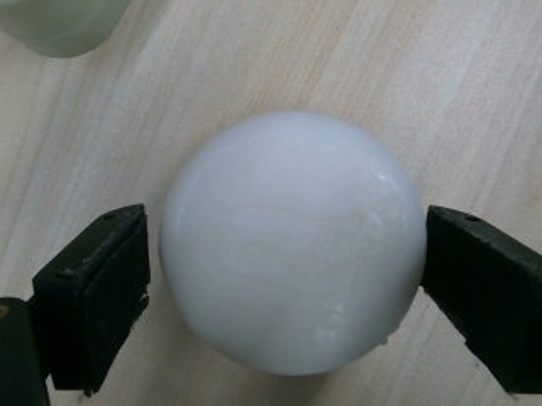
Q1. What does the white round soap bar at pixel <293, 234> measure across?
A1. 6 cm wide.

